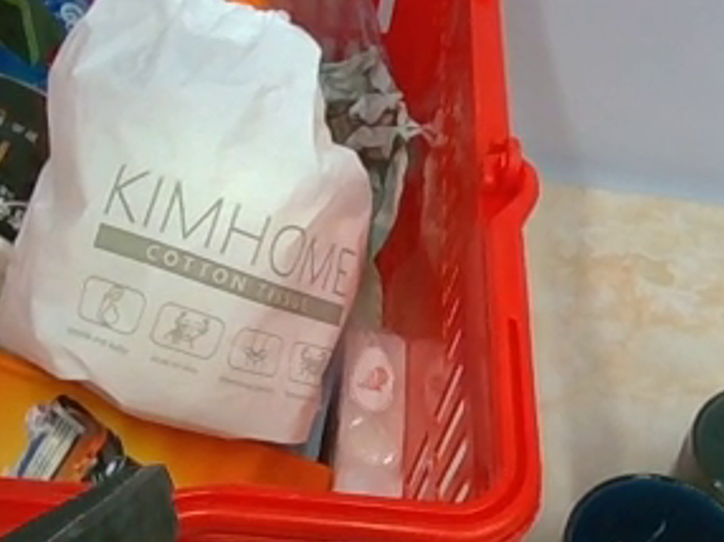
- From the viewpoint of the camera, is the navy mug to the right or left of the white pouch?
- Right.
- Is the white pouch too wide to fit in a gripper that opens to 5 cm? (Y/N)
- Y.
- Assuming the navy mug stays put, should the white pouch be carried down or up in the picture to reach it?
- Down.
